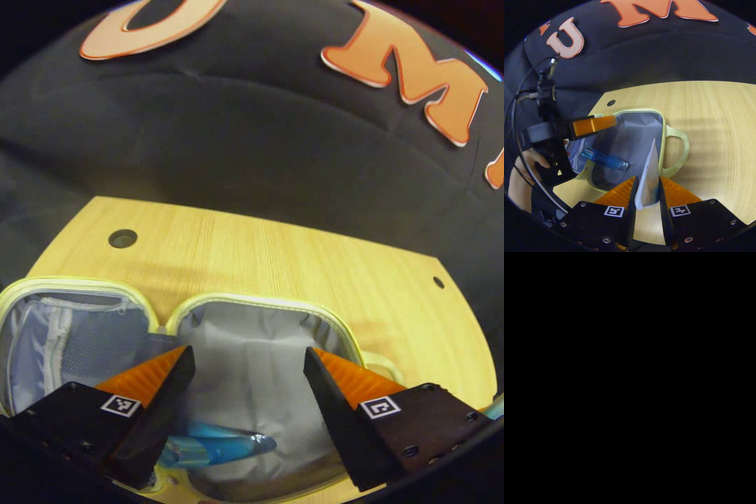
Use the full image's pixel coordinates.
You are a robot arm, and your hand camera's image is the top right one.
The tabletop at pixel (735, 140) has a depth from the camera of 23.1 centimetres.
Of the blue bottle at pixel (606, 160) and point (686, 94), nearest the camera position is the blue bottle at pixel (606, 160).
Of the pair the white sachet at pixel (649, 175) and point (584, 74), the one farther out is point (584, 74).
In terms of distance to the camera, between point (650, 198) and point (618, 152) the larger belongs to point (618, 152).
